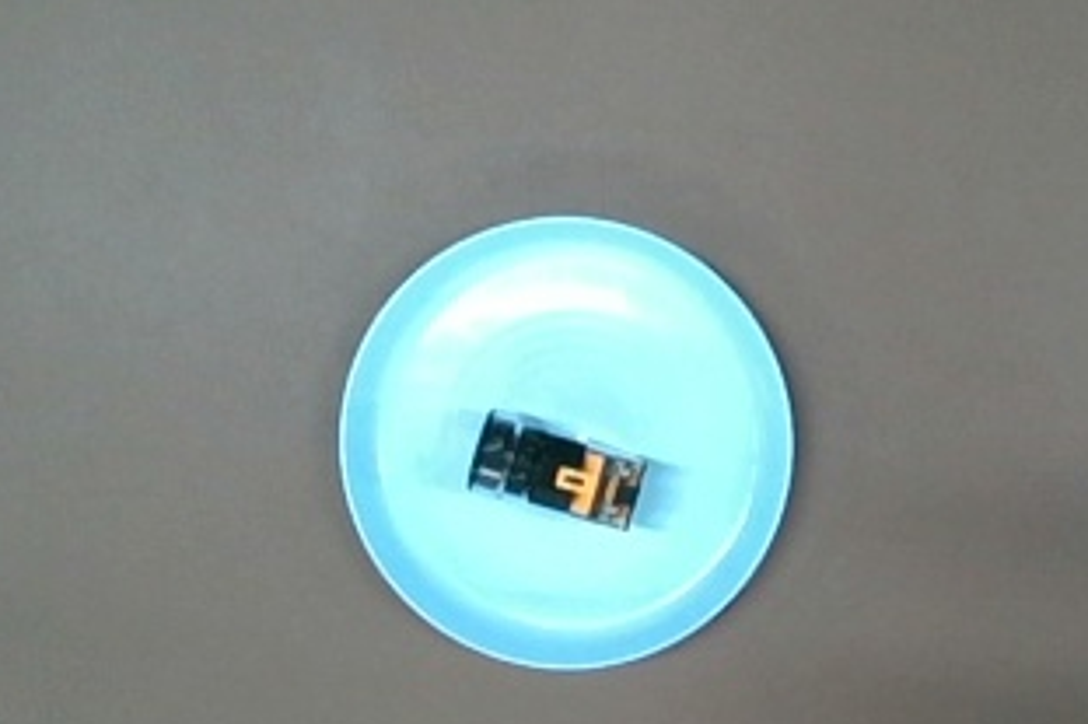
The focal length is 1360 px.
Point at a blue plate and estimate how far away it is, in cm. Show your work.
Position in the image: (418, 561)
Edges: (337, 444), (795, 444)
Apparent size = 795 - 337 = 458 px
True size ≈ 18.9 cm
Depth = focal length * true size / apparent size = 1360 * 18.9 / 458 = 56.1 cm
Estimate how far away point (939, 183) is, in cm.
56.4
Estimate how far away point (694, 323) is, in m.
0.562
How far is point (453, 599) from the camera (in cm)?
57.1
